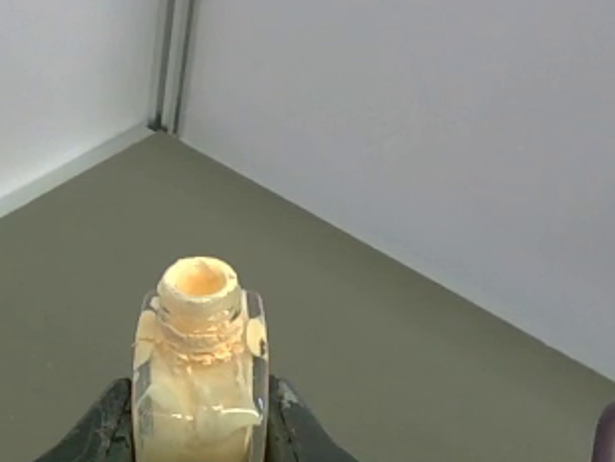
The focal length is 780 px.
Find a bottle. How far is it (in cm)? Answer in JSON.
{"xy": [202, 327], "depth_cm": 11.4}
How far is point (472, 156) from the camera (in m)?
0.662
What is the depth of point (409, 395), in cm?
59.7
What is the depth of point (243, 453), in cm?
11.5
